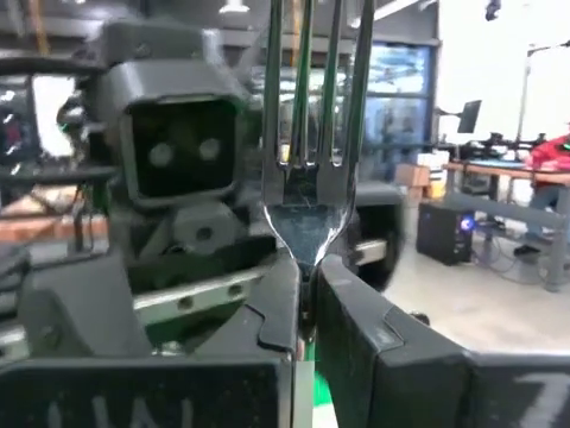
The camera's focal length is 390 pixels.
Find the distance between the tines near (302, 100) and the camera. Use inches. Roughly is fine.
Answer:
Estimated at 4 inches.
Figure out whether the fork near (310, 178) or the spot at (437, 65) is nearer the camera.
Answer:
The fork near (310, 178) is nearer the lens.
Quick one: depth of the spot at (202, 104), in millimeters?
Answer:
Maybe 145 millimeters.
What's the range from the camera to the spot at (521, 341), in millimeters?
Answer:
The spot at (521, 341) sits about 2066 millimeters away.
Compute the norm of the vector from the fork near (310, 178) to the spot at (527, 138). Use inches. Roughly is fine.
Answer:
They're about 158 inches apart.
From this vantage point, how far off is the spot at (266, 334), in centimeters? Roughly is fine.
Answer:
It's about 6 centimeters away.
